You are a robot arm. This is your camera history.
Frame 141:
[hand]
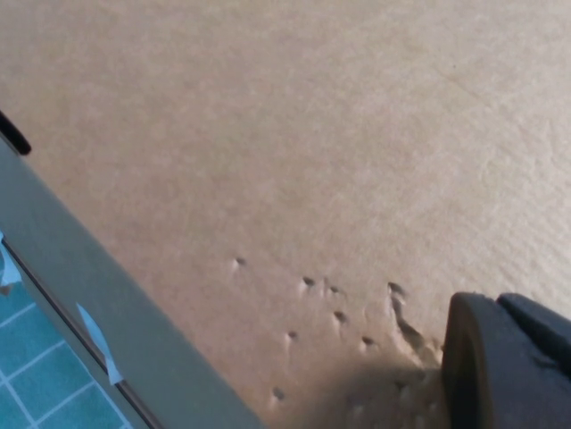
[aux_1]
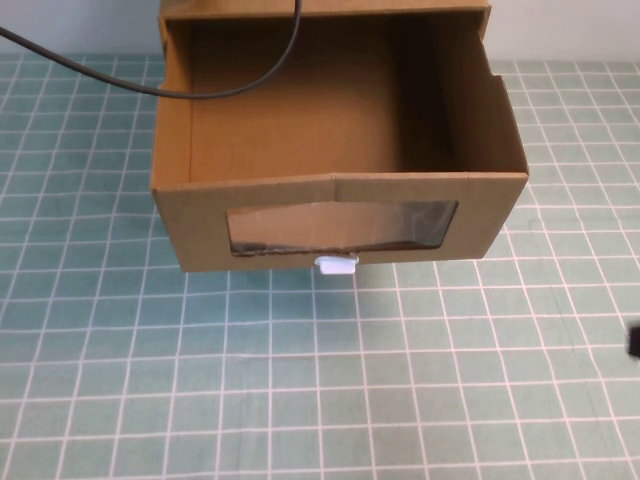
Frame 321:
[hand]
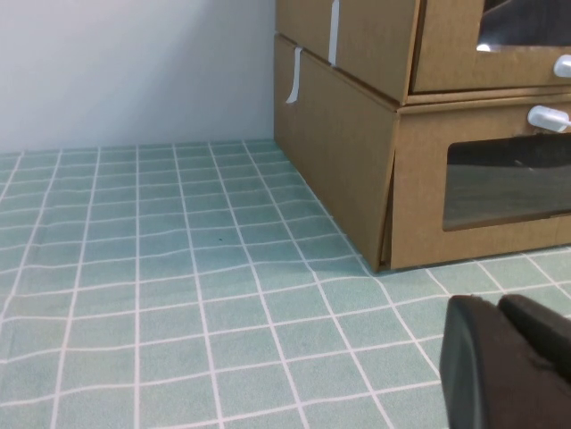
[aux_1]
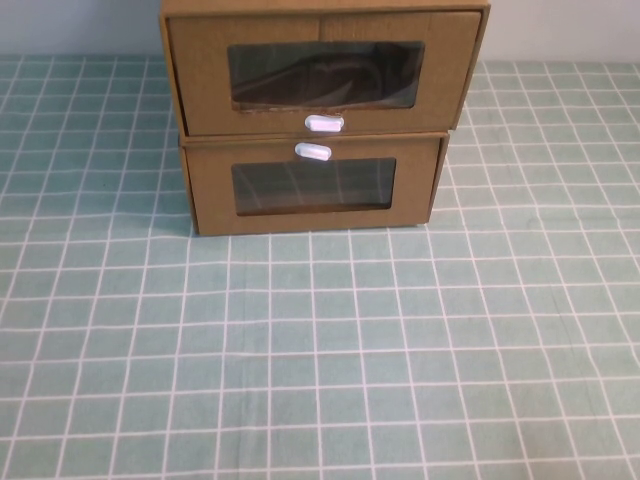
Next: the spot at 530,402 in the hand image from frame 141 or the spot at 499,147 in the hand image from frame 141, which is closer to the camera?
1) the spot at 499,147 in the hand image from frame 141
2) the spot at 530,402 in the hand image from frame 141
2
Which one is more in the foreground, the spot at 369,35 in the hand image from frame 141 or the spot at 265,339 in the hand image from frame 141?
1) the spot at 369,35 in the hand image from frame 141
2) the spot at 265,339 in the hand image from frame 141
2
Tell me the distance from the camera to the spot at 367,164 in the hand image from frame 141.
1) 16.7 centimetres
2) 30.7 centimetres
1
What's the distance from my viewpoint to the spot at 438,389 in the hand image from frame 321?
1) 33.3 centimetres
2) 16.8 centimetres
1
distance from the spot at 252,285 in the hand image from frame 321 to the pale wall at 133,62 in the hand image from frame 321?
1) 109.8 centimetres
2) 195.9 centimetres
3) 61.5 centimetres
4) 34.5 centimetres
4
